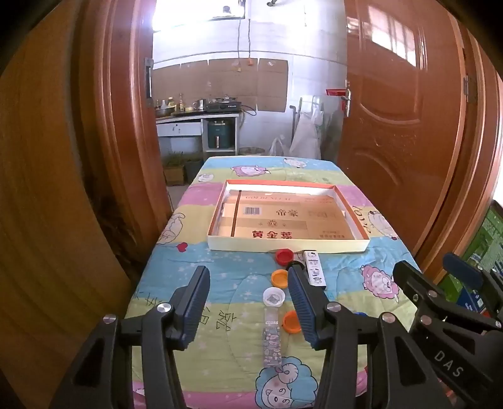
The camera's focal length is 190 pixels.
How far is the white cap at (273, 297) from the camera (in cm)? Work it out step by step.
True span ≈ 3.2 cm
Endpoints: (262, 297), (285, 297)
Apparent span = 285 - 262 = 23 px
Depth = focal length * true span / apparent span = 190 * 3.2 / 23 = 26.4 cm
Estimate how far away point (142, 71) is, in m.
0.214
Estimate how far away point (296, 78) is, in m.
1.706
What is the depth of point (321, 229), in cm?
38.2
